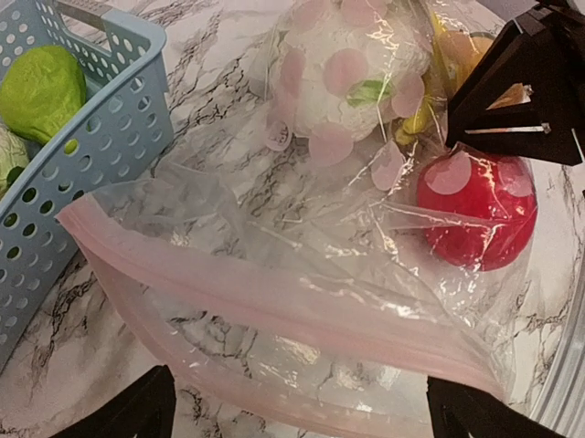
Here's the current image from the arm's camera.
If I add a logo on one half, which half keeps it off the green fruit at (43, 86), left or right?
right
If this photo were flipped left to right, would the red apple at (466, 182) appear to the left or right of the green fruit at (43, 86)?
left
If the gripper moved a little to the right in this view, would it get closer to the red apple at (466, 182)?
yes
